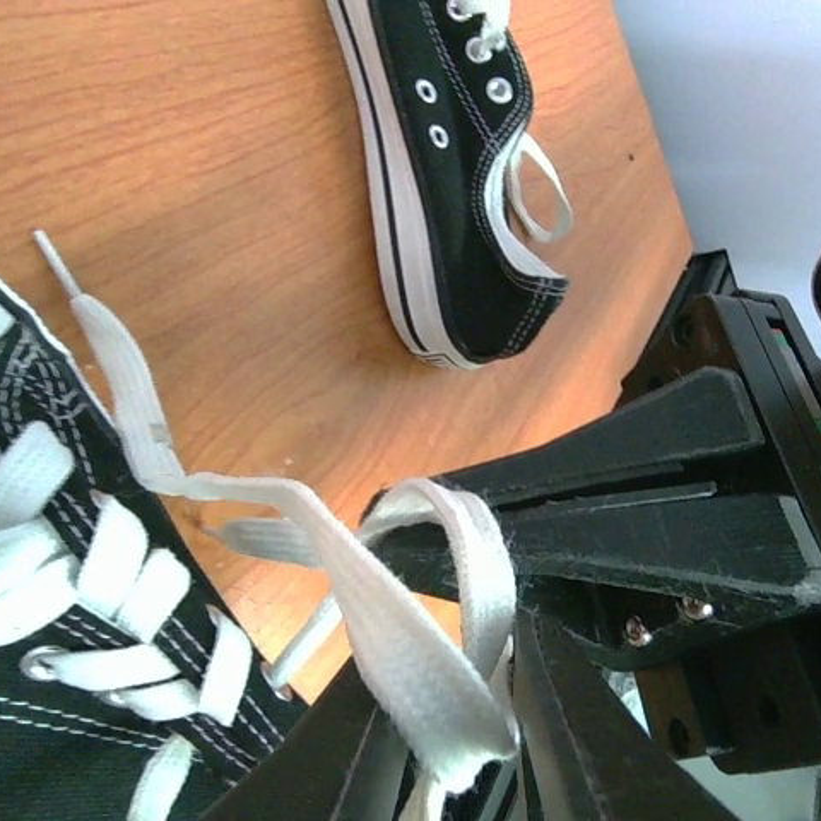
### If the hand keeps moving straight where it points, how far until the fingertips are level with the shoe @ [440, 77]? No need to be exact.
9 inches

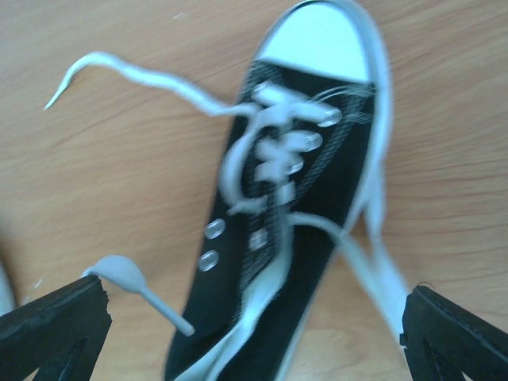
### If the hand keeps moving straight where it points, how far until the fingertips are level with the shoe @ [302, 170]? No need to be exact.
3 inches

